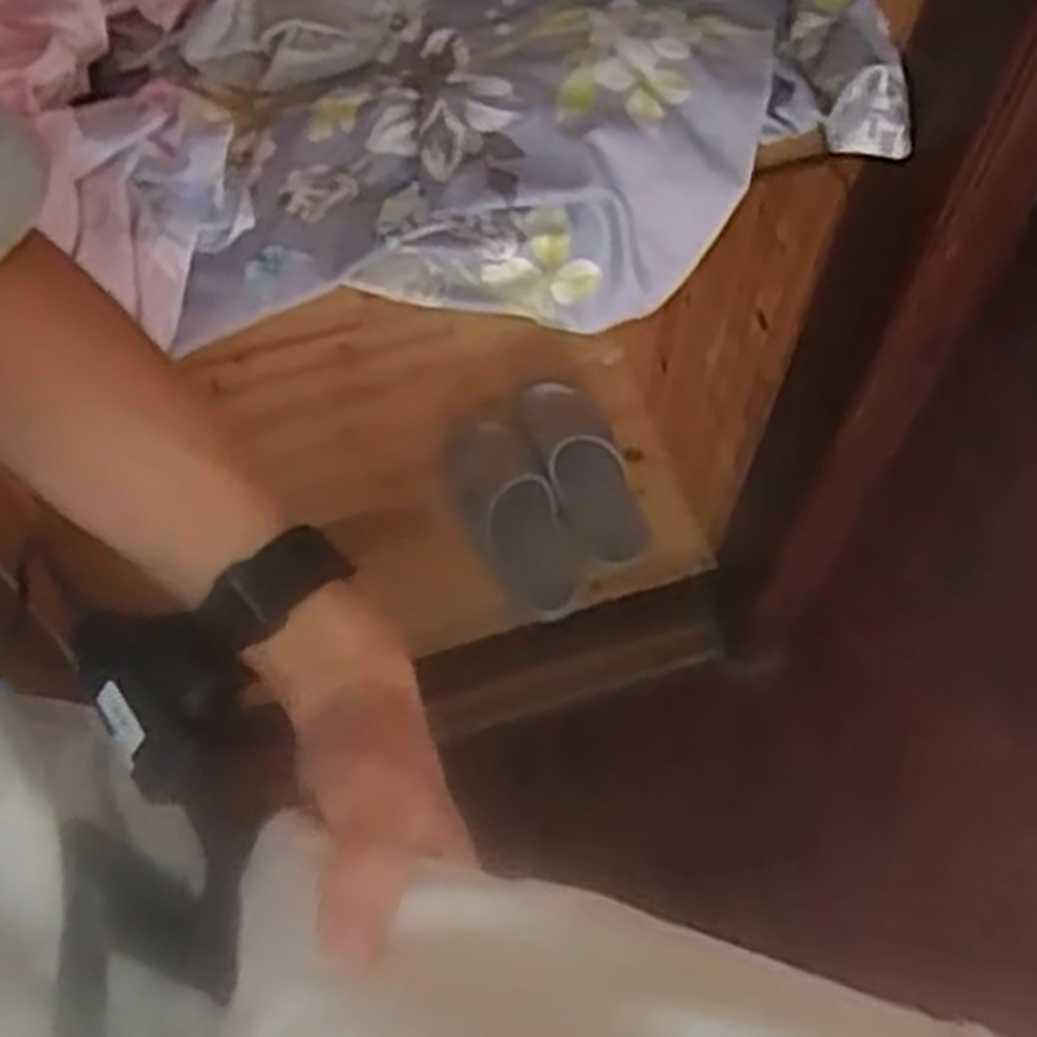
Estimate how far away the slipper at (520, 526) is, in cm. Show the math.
Opposite edges: (463, 422), (559, 614)
Physical size parallel to the image plane ≈ 26.9 cm
Apparent size = √((559 - 463)² + (614 - 422)²) = 215 px
Focal length ≈ 1280 px
Depth = focal length × physical size / apparent size = 1280 × 26.9 / 215 = 160.1 cm
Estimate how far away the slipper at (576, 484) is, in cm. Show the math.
Opposite edges: (549, 381), (620, 563)
Physical size parallel to the image plane ≈ 24.7 cm
Apparent size = √((620 - 549)² + (563 - 381)²) = 195 px
Depth = focal length × physical size / apparent size = 1280 × 24.7 / 195 = 162.1 cm
